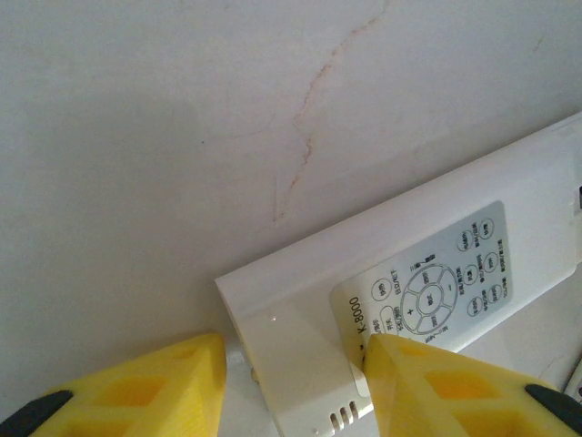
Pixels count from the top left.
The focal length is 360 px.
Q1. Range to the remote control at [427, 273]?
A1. approx. 9.5 centimeters

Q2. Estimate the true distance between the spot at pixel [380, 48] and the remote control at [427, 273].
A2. approx. 6.2 centimeters

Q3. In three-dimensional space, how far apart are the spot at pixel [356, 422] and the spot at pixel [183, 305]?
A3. approx. 7.5 centimeters

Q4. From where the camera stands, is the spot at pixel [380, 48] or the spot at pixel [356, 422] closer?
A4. the spot at pixel [380, 48]

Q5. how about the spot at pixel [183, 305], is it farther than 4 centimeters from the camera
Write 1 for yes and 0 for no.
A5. 1

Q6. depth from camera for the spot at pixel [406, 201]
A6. approx. 9.9 centimeters

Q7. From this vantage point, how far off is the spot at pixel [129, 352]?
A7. approx. 8.4 centimeters

